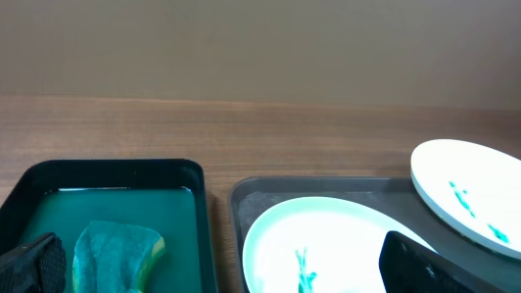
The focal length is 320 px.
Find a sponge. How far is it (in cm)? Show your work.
Position in the image: (118, 249)
Edge pixels: (73, 267), (152, 267)
Size in pixels = 152 - 73 = 79 px
Physical size: about 6.1 cm
Depth = focal length * physical size / size in pixels = 320 * 6.1 / 79 = 24.7 cm
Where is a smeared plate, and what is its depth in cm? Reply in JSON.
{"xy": [316, 235], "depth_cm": 32.7}
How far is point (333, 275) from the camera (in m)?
0.288
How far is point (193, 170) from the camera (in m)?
0.364
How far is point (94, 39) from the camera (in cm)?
54.7
